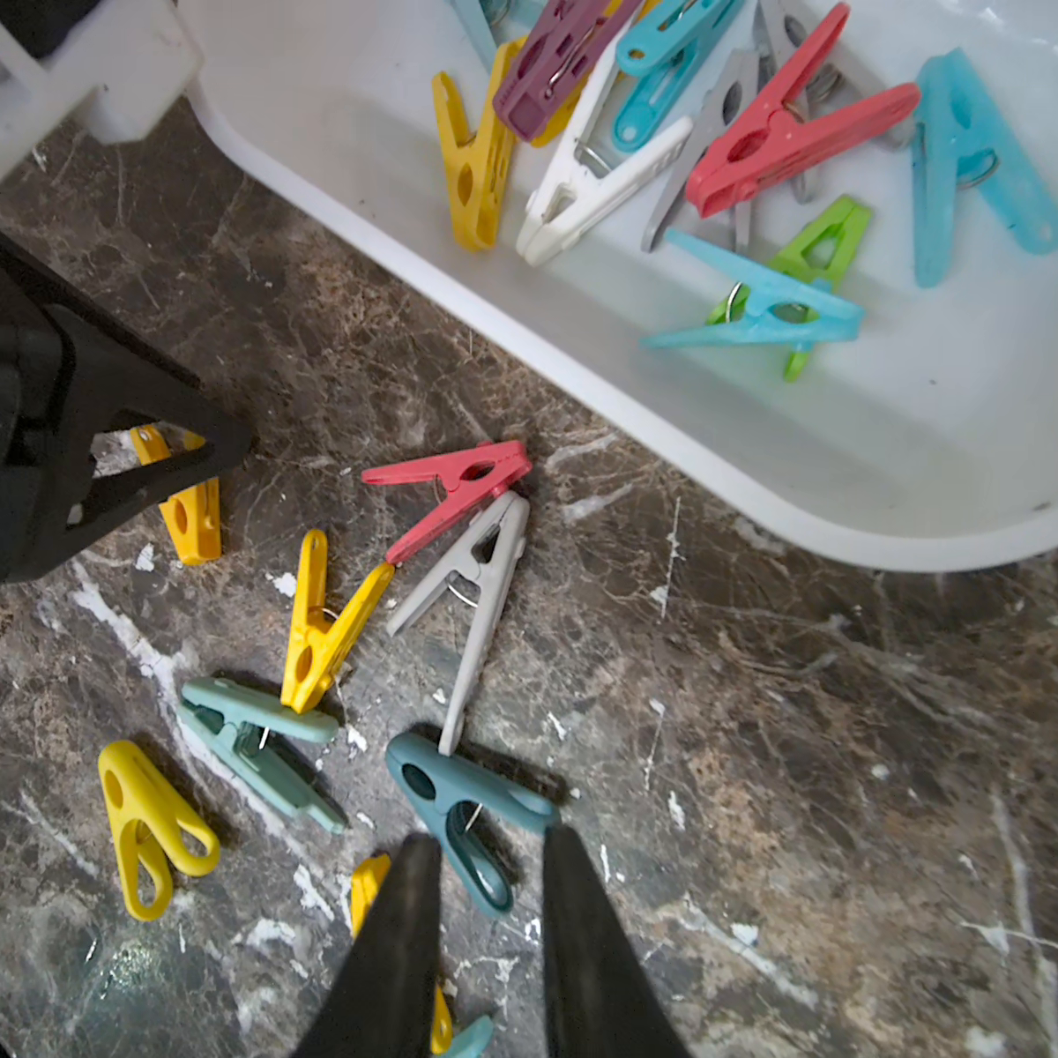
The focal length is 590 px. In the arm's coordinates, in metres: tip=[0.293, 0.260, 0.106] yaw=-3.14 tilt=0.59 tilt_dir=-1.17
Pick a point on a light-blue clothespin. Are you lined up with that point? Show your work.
Light-blue clothespin: pixel (969, 152)
Spot straight below the gripper: (490, 864)
Offset right in the picture ~ 0.107 m
Offset up in the picture ~ 0.148 m
Picture right, in the arm's axes = (cos(yaw), sin(yaw)) = (cos(-3.14), sin(-3.14)) = (-1.000, -0.002)
Picture up, in the arm's axes = (-sin(yaw), cos(yaw)) = (0.002, -1.000)
Move = offset right * picture right + offset up * picture up = 0.107 * (-1.000, -0.002) + 0.148 * (0.002, -1.000) = (-0.107, -0.148) m
Goal = tip + move = (0.293, 0.260) + (-0.107, -0.148) = (0.186, 0.112) m
Distance to move = sqrt((-0.107)**2 + (-0.148)**2) = 0.183 m
Lined up (within 0.02 m)? 0.183 >= 0.02, so no
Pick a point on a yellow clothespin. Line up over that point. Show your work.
Yellow clothespin: pixel (152, 817)
Spot straight below the gripper: (490, 864)
Offset right in the picture ~ -0.143 m
Offset up in the picture ~ -0.037 m, after correcting for the viewing angle (in raw pixels, the point is above the landing spot)
Picture right, in the arm's axes = (cos(yaw), sin(yaw)) = (cos(-3.14), sin(-3.14)) = (-1.000, -0.002)
Picture up, in the arm's axes = (-sin(yaw), cos(yaw)) = (0.002, -1.000)
Move = offset right * picture right + offset up * picture up = -0.143 * (-1.000, -0.002) + (-0.037) * (0.002, -1.000) = (0.143, 0.037) m
Goal = tip + move = (0.293, 0.260) + (0.143, 0.037) = (0.436, 0.297) m
Distance to move = sqrt(0.143**2 + 0.037**2) = 0.148 m
Already lined up (within 0.02 m)? 0.148 >= 0.02, so no
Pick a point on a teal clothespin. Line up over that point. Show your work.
Teal clothespin: pixel (228, 714)
Spot straight below the gripper: (490, 864)
Offset right in the picture ~ -0.114 m
Offset up in the picture ~ -0.002 m
Picture right, in the arm's axes = (cos(yaw), sin(yaw)) = (cos(-3.14), sin(-3.14)) = (-1.000, -0.002)
Picture up, in the arm's axes = (-sin(yaw), cos(yaw)) = (0.002, -1.000)
Move = offset right * picture right + offset up * picture up = -0.114 * (-1.000, -0.002) + (-0.002) * (0.002, -1.000) = (0.114, 0.002) m
Goal = tip + move = (0.293, 0.260) + (0.114, 0.002) = (0.407, 0.262) m
Distance to move = sqrt(0.114**2 + 0.002**2) = 0.114 m
Already lined up (within 0.02 m)? 0.114 >= 0.02, so no
